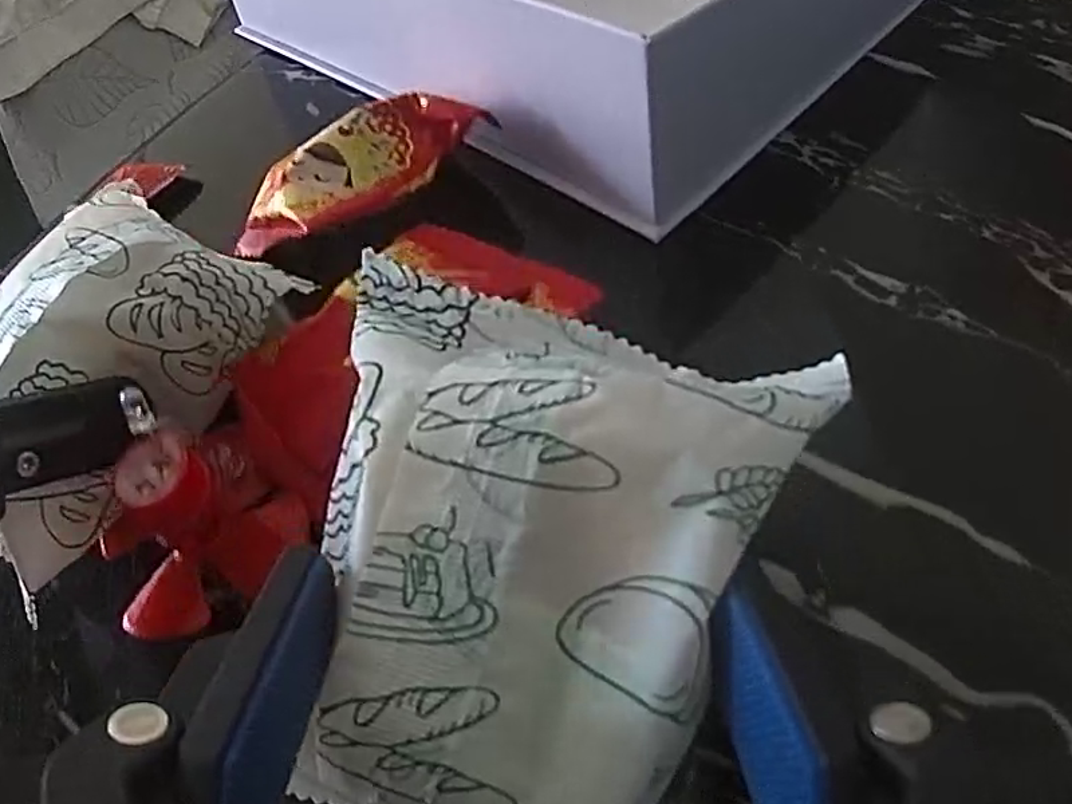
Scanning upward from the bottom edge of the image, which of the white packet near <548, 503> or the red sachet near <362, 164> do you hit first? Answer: The white packet
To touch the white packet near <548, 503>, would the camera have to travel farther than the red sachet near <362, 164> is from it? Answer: No
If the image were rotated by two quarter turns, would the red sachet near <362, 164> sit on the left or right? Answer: Right
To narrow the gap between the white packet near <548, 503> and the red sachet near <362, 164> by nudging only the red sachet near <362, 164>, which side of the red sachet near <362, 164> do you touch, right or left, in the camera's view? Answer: Left
